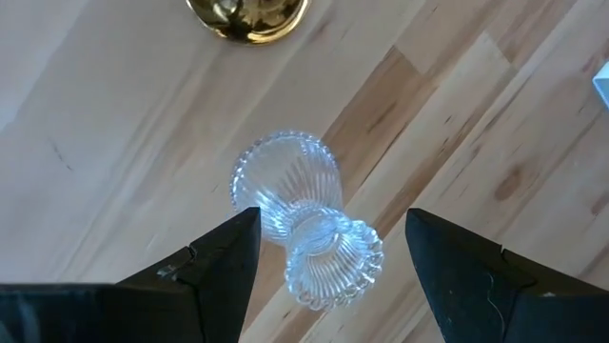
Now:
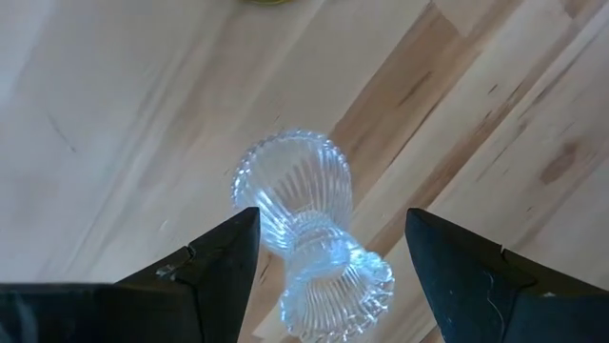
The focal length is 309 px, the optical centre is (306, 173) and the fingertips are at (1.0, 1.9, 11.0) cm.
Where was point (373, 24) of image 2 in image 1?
[345, 62]
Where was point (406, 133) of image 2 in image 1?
[376, 155]
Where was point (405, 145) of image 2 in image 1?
[376, 165]
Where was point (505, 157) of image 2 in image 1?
[464, 176]
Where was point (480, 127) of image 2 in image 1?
[440, 151]
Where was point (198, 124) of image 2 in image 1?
[188, 148]
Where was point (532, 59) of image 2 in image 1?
[480, 94]
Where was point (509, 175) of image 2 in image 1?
[468, 193]
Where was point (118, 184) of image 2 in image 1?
[112, 199]
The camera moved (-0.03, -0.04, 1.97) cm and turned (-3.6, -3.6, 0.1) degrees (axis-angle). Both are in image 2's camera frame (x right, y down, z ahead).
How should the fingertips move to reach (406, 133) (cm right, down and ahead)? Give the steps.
Match in image 1: (376, 155)
Lens distortion: small
Without the rotation = (376, 155) rotated by (3.6, 3.6, -0.1) degrees = (397, 135)
Shift in x = 397 - 406 = -9 px, too small to triangulate
Estimated depth ~ 18.5 cm
Right of the camera = (x - centre x) * depth / focal length = (406 - 306) * 18.5 / 309 = 6.0 cm
Down from the camera = (y - centre y) * depth / focal length = (133 - 173) * 18.5 / 309 = -2.4 cm
Offset = (right, down, depth) - fingertips = (6.0, -2.4, 18.5) - (1.0, 1.9, 11.0) = (5.0, -4.3, 7.5) cm
Between the fingers? no
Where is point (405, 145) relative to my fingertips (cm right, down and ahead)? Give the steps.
Match in image 1: (376, 165)
Lens distortion: small
Without the rotation = (376, 165) rotated by (3.6, 3.6, -0.1) degrees = (397, 145)
Shift in x = 397 - 405 = -8 px, too small to triangulate
Estimated depth ~ 18.8 cm
Right of the camera = (x - centre x) * depth / focal length = (405 - 306) * 18.8 / 309 = 6.0 cm
Down from the camera = (y - centre y) * depth / focal length = (145 - 173) * 18.8 / 309 = -1.7 cm
Offset = (right, down, depth) - fingertips = (6.0, -1.7, 18.8) - (1.0, 1.9, 11.0) = (5.0, -3.6, 7.8) cm
Between the fingers? no
